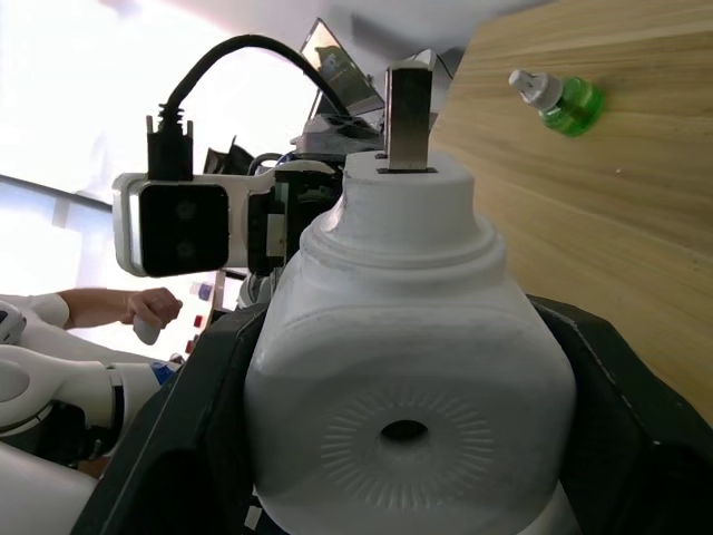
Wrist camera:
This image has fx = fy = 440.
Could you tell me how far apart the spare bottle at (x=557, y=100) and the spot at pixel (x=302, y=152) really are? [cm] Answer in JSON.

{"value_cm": 25.8}

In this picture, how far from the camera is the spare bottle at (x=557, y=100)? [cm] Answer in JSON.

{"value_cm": 37.0}

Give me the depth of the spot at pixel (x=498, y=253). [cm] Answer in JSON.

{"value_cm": 7.5}

